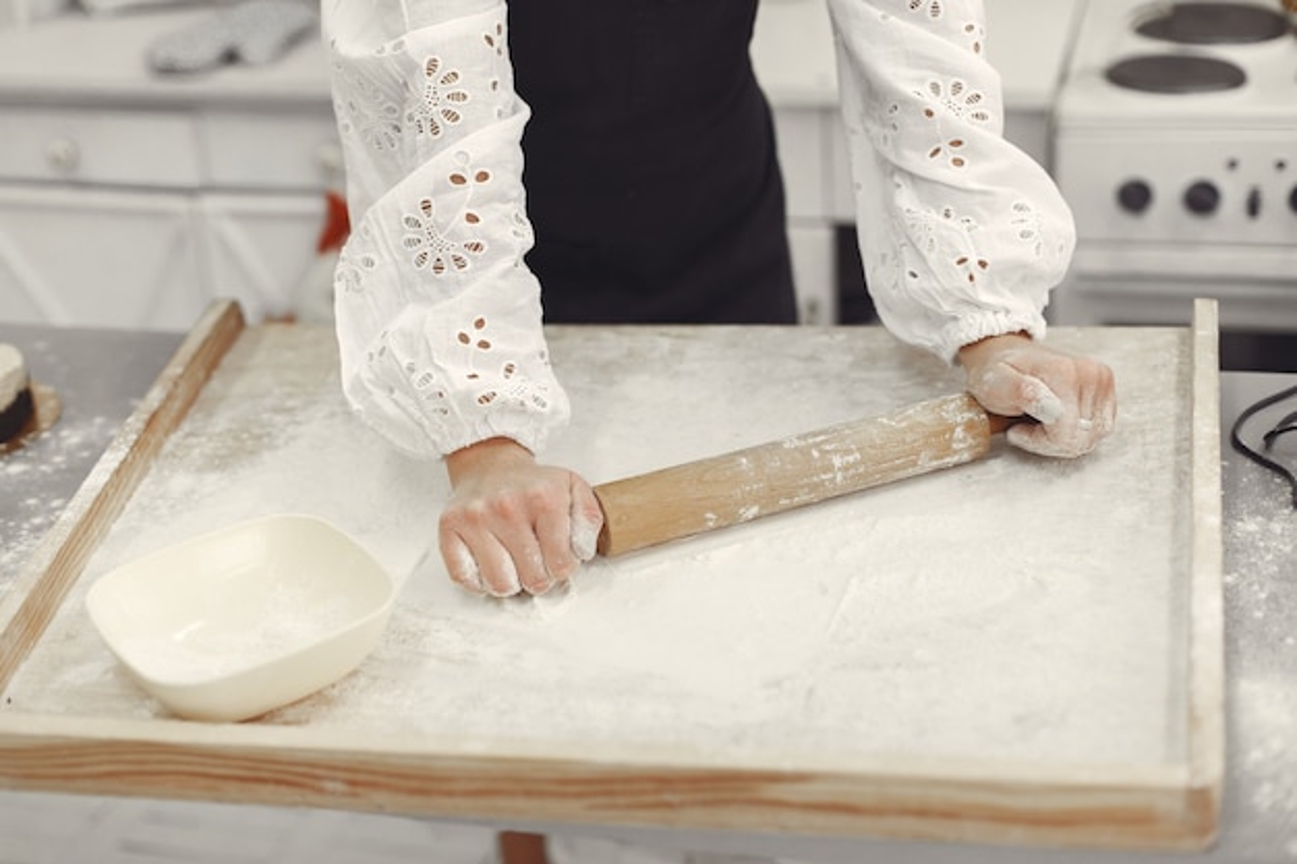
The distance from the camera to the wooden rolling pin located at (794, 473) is 1.623 metres.
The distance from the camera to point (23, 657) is 1.554 metres.
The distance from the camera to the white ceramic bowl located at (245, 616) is 1.562 metres.
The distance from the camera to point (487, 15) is 1.611 metres.
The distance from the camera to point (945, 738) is 1.422 metres.
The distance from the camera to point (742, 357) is 1.842 metres.
